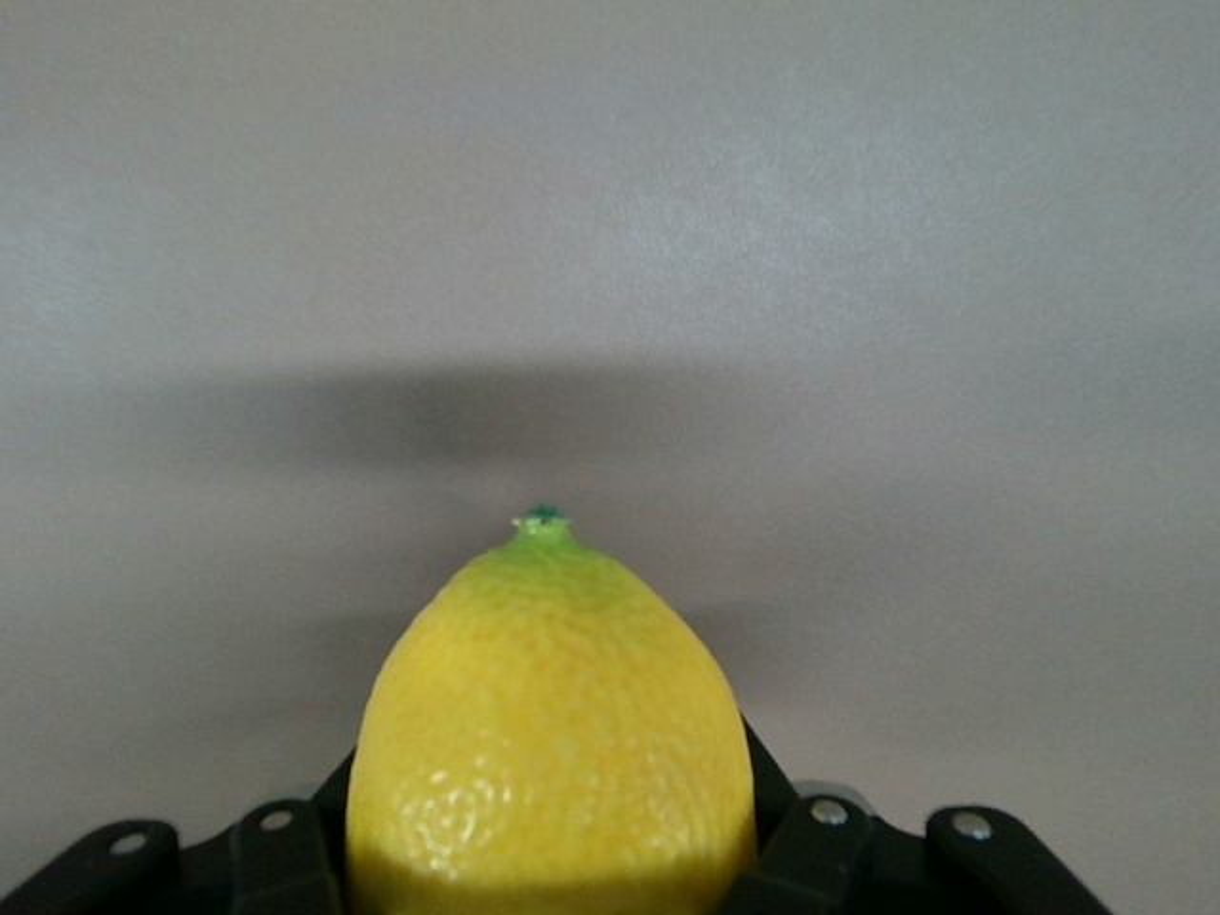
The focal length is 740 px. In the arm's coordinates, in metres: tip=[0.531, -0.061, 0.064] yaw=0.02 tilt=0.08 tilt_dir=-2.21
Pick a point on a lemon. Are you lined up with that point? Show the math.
Lemon: pixel (553, 736)
Spot straight below the gripper: (586, 624)
Error right in the picture ≈ 0.006 m (measured in the arm's xy plane; from this camera angle, the point appears left of the landing spot)
Error up in the picture ≈ 0.037 m (measured in the arm's xy plane; from this camera angle, the point appears below the landing spot)
Picture right, in the arm's axes = (cos(yaw), sin(yaw)) = (cos(0.02), sin(0.02)) = (1.000, 0.020)
Picture up, in the arm's axes = (-sin(yaw), cos(yaw)) = (-0.020, 1.000)
Move = error right × picture right + error up × picture up = 0.006 × (1.000, 0.020) + 0.037 × (-0.020, 1.000) = (0.005, 0.037) m
Target = tip + move = (0.531, -0.061) + (0.005, 0.037) = (0.536, -0.024) m
Distance to move = √(0.005² + 0.037²) = 0.037 m
Lined up (within 0.02 m)? 0.037 ≥ 0.02, so no
